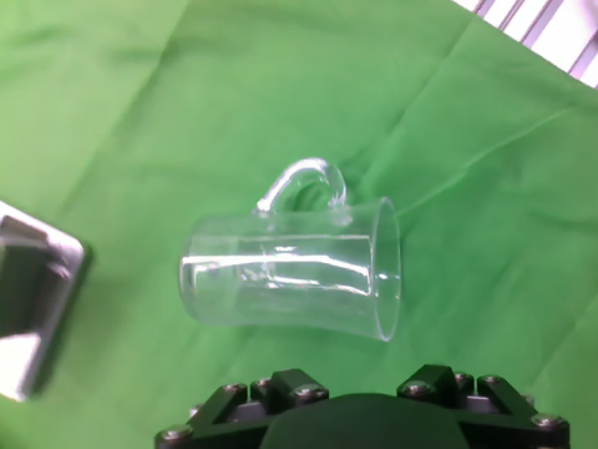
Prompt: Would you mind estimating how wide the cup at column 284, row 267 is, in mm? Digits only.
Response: 143

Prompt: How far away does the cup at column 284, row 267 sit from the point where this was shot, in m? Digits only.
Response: 0.338

